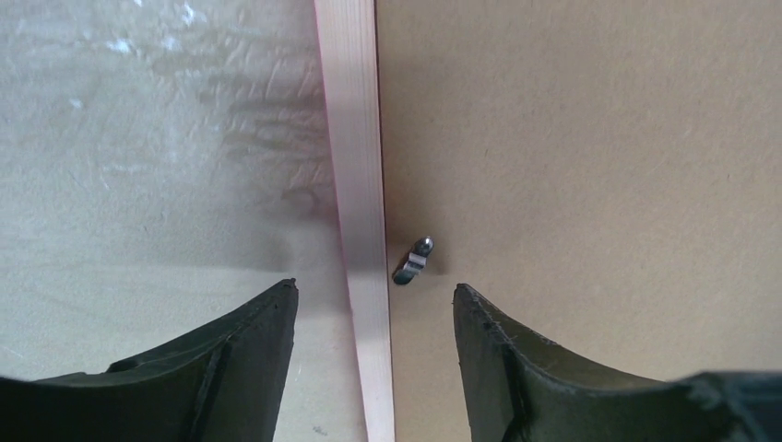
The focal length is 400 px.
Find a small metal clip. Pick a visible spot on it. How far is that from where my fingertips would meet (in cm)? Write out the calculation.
Where the fingertips would meet: at (375, 289), depth ~ 14.8 cm
Small metal clip: at (411, 266), depth ~ 16.2 cm
Forward = object depth - fingertip depth = 16.2 - 14.8 = 1.4 cm
Right of the fingertips ~ 1.4 cm
Down from the fingertips ~ -0.7 cm
Total distance = sqrt(forward**2 + right**2 + down**2) = sqrt(1.4**2 + 1.4**2 + (-0.7)**2) = 2.1 cm
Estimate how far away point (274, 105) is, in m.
0.119
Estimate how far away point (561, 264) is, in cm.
18.7
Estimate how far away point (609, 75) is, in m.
0.136
